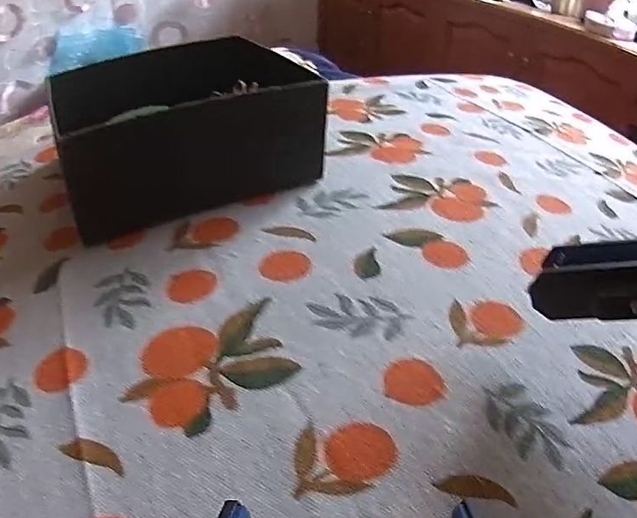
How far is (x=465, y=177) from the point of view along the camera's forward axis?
11.61 inches

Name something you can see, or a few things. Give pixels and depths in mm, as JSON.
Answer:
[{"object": "black box", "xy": [191, 141], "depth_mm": 228}, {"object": "orange-print bed", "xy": [268, 347], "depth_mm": 182}]

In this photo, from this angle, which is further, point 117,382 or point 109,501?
point 117,382

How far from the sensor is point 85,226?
22.4 cm

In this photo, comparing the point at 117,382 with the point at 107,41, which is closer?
the point at 117,382

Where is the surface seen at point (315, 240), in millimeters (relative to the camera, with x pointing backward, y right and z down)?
(-236, -2, -8)

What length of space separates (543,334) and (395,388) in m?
0.07

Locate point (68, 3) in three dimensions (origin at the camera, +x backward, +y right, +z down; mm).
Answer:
(-1706, -950, -1040)

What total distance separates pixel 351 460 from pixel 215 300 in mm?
87

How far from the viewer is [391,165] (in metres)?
0.30

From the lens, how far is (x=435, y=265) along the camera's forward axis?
0.22m

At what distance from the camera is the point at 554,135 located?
370 mm

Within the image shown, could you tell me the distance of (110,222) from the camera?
229mm

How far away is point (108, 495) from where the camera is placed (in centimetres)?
13.3

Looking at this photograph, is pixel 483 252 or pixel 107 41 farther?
pixel 107 41

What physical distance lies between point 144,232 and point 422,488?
0.17 m

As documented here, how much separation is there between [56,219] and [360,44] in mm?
2030

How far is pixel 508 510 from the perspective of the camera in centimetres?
13.2
